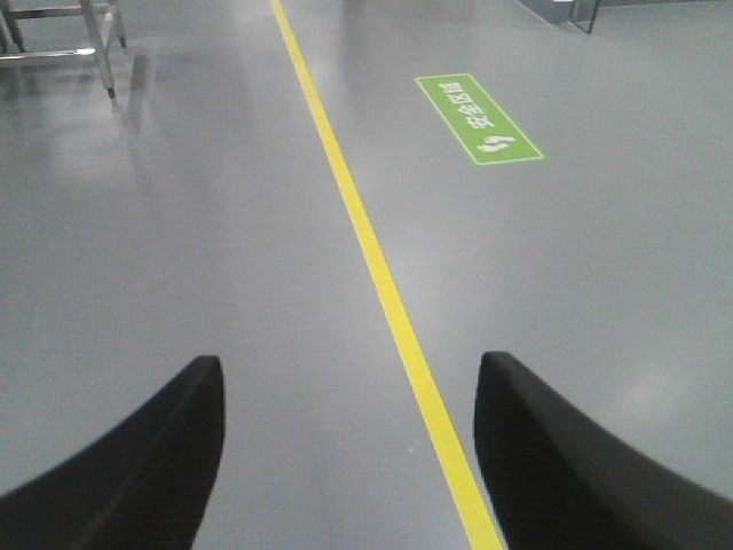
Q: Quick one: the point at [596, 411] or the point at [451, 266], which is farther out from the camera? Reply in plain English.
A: Of the point at [451, 266] and the point at [596, 411], the more distant from the viewpoint is the point at [451, 266].
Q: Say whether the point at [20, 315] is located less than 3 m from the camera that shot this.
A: yes
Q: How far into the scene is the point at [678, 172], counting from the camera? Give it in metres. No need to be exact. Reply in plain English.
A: Measured from the camera, the point at [678, 172] is 1.7 m away.
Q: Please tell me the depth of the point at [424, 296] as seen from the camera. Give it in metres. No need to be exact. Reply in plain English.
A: From where the picture was taken, the point at [424, 296] is about 1.3 m away.
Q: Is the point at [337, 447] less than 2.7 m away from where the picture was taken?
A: yes
